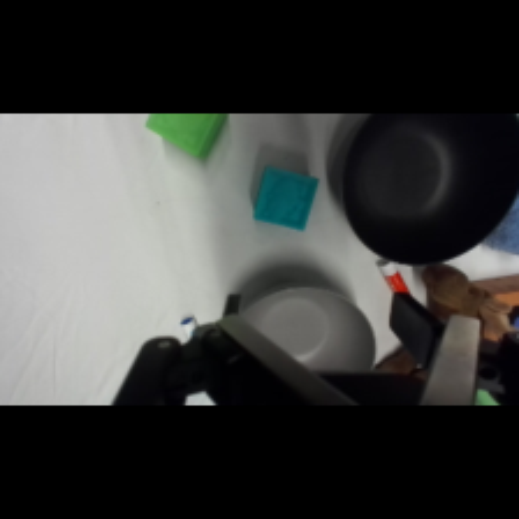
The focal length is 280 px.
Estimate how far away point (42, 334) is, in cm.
38.5
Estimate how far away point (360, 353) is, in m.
0.35
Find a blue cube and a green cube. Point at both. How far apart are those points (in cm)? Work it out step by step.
Blue cube: at (286, 198), depth ≈ 28.9 cm
Green cube: at (195, 133), depth ≈ 27.1 cm
Offset in the image plane ≈ 10.7 cm
Depth offset = 28.9 - 27.1 = 1.8 cm
Straight-line distance = √(offset in the image plane² + depth offset²) = √(10.7² + 1.8²) = 10.9 cm
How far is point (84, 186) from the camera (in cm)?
33.2
